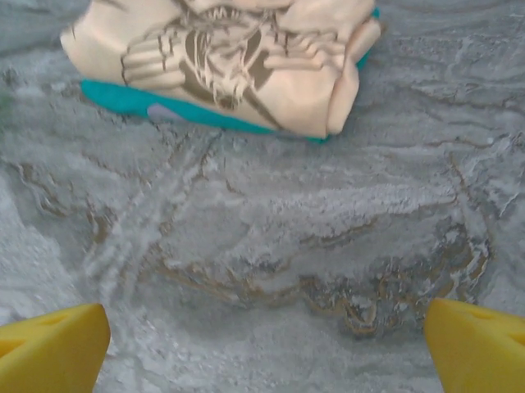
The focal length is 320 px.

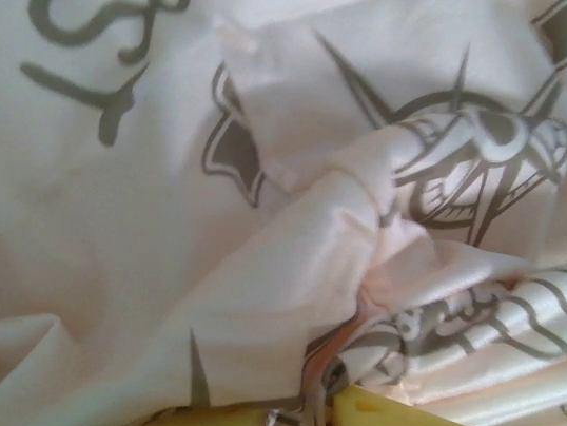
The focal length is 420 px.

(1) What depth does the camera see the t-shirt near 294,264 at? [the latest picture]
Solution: 7.7 centimeters.
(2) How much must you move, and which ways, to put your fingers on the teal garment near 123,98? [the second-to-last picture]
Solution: 11.4 centimeters to the left, 3.4 centimeters up and 19.9 centimeters forward in the gripper frame.
